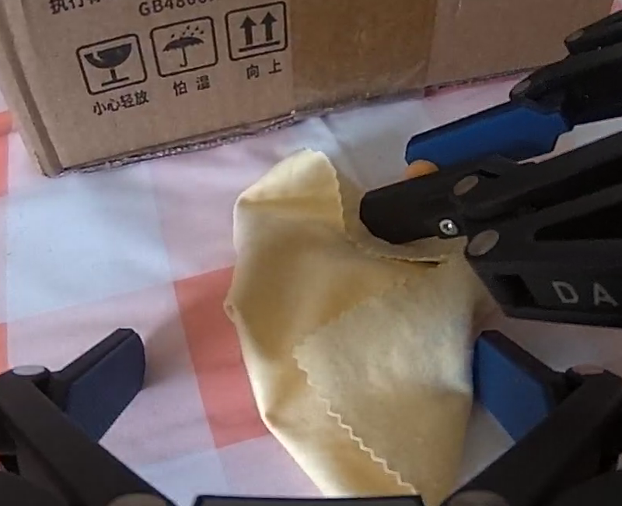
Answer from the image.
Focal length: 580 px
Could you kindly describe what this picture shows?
A folded pale yellow cloth lies on a red and white checked surface, with black gripper jaws with blue pads around it and a cardboard box behind.

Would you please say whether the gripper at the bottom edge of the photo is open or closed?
It is open

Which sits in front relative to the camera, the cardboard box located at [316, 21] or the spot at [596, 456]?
spot at [596, 456]

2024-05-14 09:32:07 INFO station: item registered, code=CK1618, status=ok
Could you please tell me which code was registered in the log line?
The registered code is CK1618.

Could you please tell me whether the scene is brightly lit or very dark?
Fairly brightly lit

